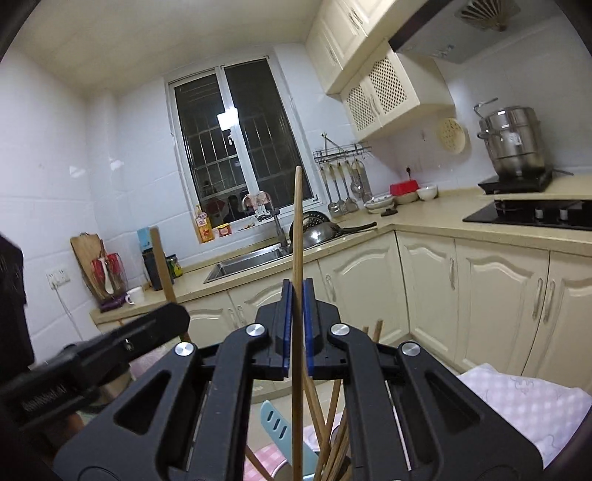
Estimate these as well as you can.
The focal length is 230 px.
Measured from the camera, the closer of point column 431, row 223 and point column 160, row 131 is point column 431, row 223.
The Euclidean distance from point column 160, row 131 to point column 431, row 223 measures 1.8 m.
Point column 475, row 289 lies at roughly 0.6 m from the camera.
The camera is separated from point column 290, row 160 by 1.7 m.
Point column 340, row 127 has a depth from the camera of 1.6 m.
